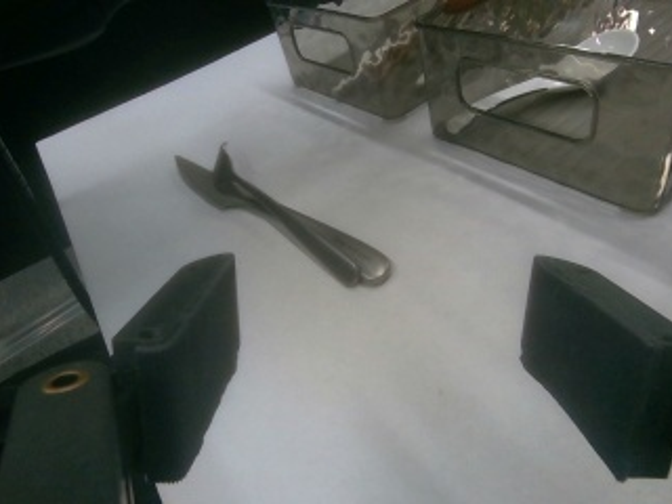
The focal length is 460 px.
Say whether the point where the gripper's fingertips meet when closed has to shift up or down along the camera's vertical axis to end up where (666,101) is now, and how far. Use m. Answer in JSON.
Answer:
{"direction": "up", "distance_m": 0.067}

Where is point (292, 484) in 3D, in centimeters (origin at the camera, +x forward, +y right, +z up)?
(17.2, -1.6, -8.8)

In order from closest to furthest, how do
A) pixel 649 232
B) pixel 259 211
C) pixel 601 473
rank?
pixel 601 473
pixel 649 232
pixel 259 211

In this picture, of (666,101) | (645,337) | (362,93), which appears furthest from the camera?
(362,93)

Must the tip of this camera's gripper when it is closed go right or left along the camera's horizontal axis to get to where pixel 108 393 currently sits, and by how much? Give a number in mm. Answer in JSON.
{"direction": "left", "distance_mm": 41}

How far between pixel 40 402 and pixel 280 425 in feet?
0.462

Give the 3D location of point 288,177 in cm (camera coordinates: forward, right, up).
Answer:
(32.4, -3.3, 5.3)

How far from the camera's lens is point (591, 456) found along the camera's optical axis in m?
0.154

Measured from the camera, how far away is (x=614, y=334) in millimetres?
72

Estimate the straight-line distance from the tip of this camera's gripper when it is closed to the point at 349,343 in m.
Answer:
0.106

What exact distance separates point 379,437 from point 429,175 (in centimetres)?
16.9

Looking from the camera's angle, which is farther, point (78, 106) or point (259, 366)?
point (78, 106)

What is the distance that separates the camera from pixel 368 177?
30.0 cm

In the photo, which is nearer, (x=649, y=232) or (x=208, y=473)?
(x=208, y=473)

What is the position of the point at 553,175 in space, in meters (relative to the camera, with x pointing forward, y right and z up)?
(0.248, 0.119, 0.042)

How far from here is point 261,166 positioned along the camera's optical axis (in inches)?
13.52

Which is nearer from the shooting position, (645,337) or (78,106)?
(645,337)

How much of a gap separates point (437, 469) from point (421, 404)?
0.026 metres

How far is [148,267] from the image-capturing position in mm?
290

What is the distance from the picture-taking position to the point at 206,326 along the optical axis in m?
0.081

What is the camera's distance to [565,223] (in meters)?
0.230

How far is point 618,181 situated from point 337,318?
0.151m

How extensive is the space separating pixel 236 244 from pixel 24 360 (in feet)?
4.040

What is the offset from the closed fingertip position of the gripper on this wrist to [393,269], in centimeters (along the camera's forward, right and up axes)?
(12.5, 2.0, -0.3)

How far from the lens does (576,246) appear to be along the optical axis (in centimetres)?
21.9

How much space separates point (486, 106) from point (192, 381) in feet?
0.893

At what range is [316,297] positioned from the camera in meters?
0.237
